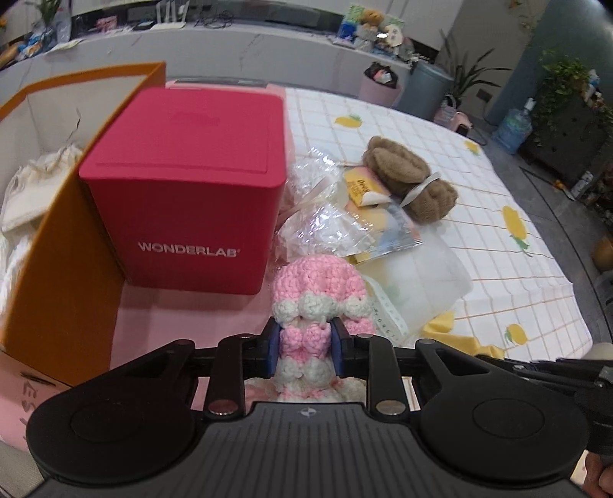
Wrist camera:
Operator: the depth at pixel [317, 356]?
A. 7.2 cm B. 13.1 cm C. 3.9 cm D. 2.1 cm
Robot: B
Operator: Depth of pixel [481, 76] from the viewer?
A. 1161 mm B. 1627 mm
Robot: B
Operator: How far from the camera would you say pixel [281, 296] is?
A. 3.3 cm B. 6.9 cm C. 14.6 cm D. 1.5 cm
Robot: C
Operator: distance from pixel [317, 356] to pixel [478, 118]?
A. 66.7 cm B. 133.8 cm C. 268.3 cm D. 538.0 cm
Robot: C
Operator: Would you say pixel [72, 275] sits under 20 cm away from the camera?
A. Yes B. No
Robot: A
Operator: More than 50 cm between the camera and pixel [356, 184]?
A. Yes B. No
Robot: B
